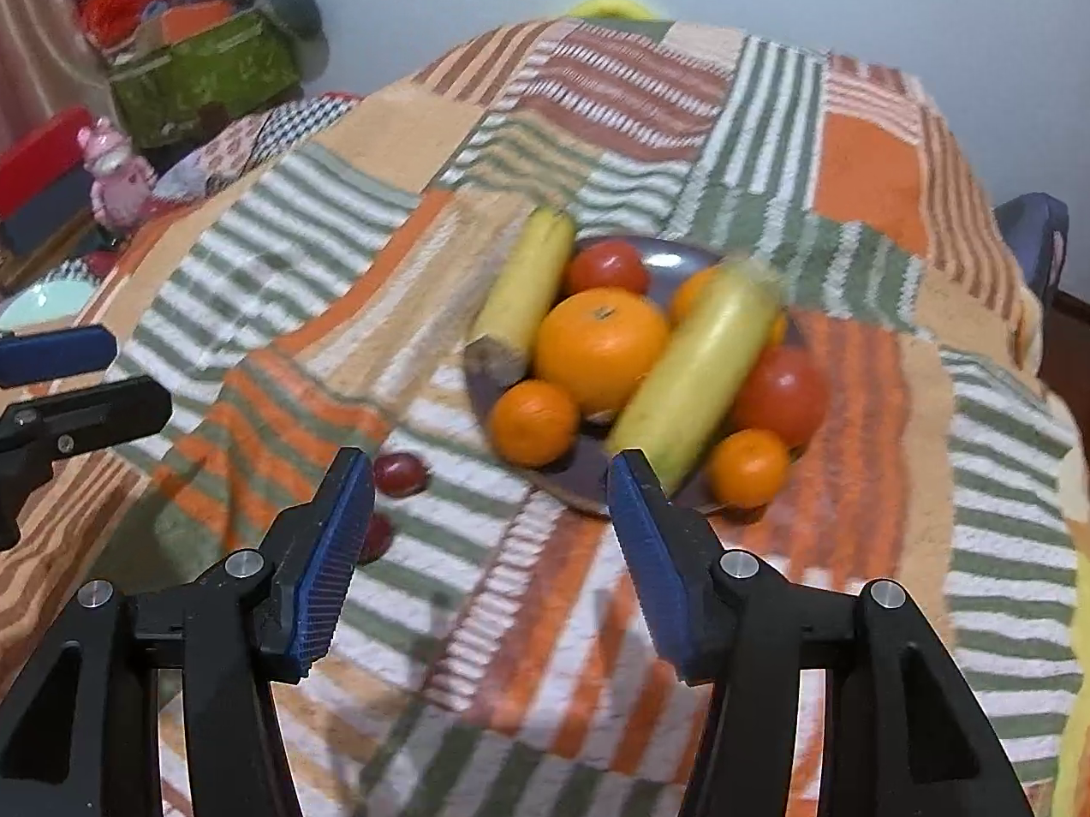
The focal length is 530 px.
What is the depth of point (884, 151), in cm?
38.2
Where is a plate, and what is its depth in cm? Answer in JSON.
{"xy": [576, 479], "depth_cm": 23.1}
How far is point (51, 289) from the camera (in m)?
0.560
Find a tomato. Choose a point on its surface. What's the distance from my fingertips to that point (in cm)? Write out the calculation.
Where the fingertips would meet: at (490, 480), depth ≈ 12.9 cm
Tomato: at (614, 263), depth ≈ 28.0 cm
Ahead = object depth - fingertip depth = 28.0 - 12.9 = 15.1 cm
Right of the fingertips ≈ 6.8 cm
Down from the fingertips ≈ -7.5 cm
Straight-line distance = sqrt(ahead^2 + right^2 + down^2) = sqrt(15.1^2 + 6.8^2 + (-7.5)^2) = 18.2 cm
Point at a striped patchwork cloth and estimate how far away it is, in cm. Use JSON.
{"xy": [491, 718], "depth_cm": 15.6}
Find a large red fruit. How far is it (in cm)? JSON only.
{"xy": [785, 394], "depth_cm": 20.0}
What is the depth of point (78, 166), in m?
0.722
